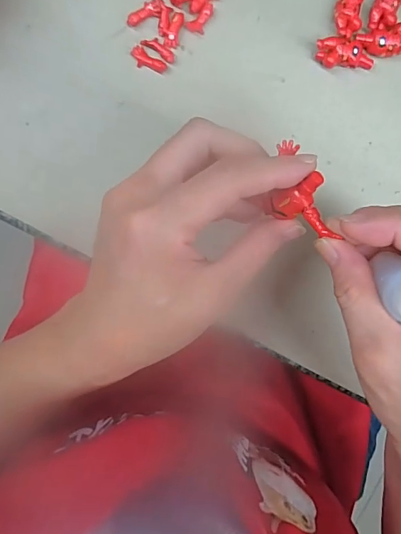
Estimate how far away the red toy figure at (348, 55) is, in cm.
28.9
